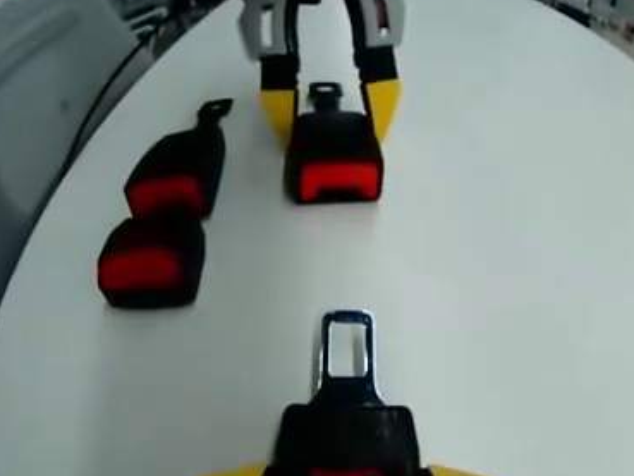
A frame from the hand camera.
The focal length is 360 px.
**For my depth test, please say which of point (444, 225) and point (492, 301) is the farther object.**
point (444, 225)

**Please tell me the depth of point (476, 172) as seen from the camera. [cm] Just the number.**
23.2

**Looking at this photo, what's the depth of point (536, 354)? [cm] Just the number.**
14.4

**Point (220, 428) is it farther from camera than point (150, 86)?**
no

